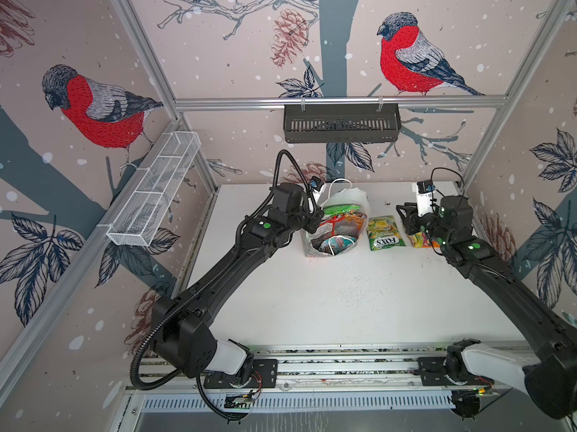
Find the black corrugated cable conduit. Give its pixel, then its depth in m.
(271, 192), 0.600 m
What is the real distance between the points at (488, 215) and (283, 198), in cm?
91.1
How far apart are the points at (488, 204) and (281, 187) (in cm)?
94.0
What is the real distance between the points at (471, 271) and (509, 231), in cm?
56.1
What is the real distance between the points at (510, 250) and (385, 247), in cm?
44.7
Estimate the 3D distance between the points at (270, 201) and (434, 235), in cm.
40.5
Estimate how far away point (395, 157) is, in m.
1.174
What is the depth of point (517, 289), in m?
0.478
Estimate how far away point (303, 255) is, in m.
0.994
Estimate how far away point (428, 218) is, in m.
0.672
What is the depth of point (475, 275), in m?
0.531
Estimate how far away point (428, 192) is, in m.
0.658
